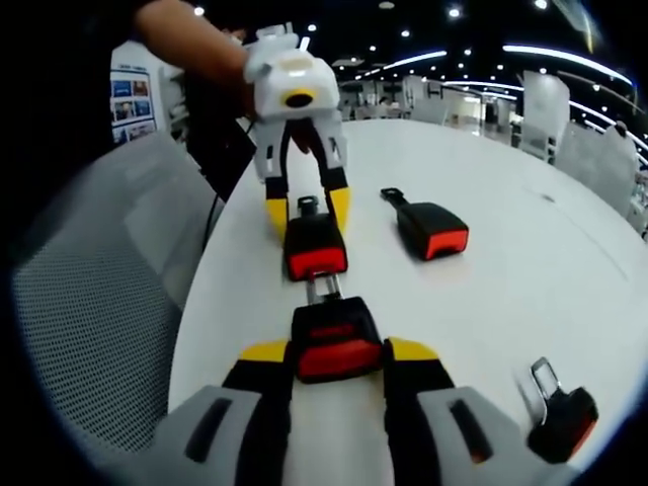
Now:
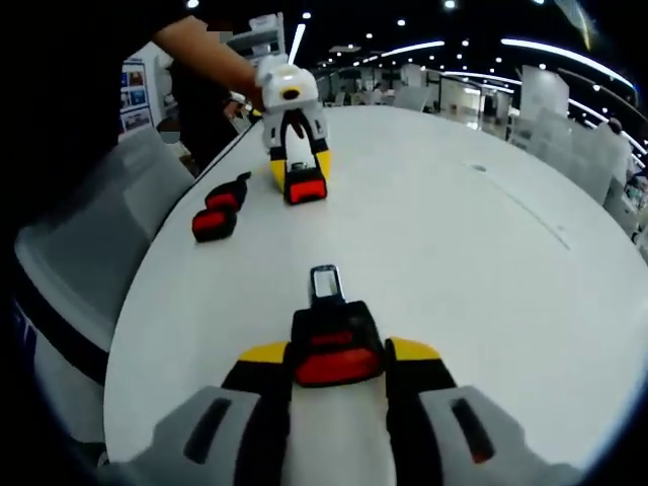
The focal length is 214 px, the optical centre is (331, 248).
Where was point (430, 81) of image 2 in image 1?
[432, 92]
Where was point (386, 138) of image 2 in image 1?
[445, 158]
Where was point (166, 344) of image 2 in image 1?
out of view
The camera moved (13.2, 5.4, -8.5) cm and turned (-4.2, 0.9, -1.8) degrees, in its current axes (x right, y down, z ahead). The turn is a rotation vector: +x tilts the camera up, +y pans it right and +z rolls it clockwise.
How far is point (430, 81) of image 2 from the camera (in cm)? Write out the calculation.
In image 1: (432, 92)
Lens distortion: too large to triangulate
Depth by eye ≈ 404.5 cm
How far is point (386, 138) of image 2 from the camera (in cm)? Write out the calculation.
In image 1: (445, 158)
Lens distortion: too large to triangulate
Depth by eye ≈ 51.3 cm
